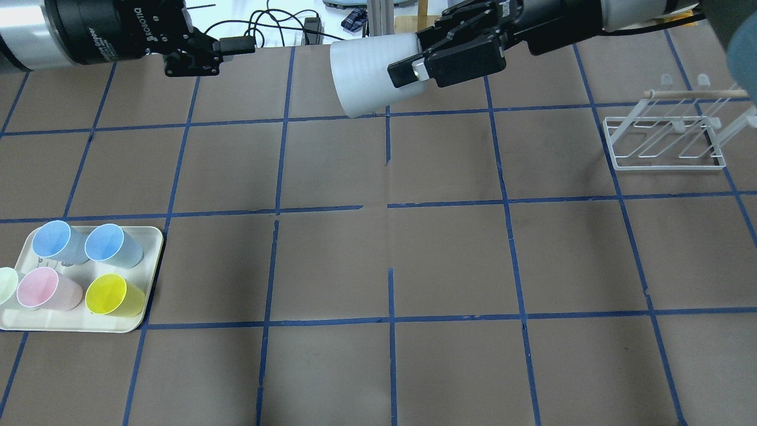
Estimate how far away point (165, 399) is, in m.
0.747
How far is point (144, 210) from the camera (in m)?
0.909
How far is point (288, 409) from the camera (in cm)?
73.1
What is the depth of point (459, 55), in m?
0.334
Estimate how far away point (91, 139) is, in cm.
99.5
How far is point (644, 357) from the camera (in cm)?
73.8
